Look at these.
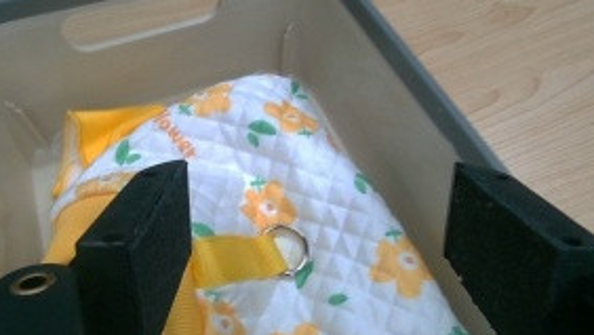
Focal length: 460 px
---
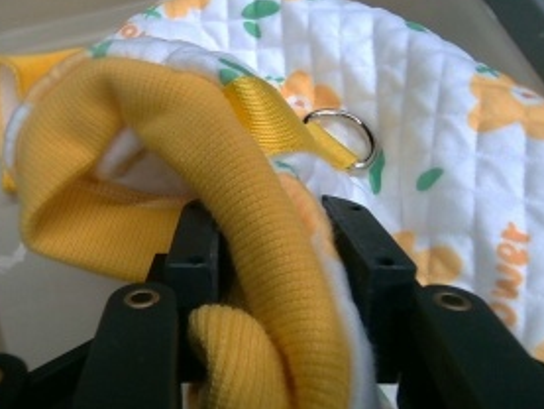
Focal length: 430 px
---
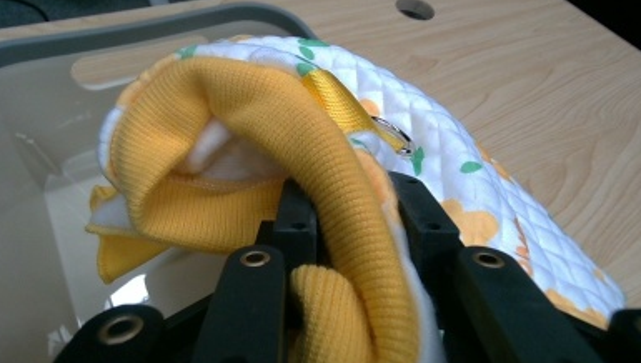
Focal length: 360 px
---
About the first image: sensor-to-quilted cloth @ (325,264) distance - 8.1 inches
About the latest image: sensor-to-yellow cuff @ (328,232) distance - 3.3 inches
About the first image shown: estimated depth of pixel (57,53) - 8.9 inches
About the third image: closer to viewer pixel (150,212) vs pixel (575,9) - pixel (150,212)
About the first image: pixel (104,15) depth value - 8.8 inches
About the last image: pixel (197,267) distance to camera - 8.6 inches
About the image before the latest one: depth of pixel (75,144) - 3.8 inches
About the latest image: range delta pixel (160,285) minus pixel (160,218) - 3.9 inches
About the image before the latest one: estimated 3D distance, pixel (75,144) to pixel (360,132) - 3.9 inches
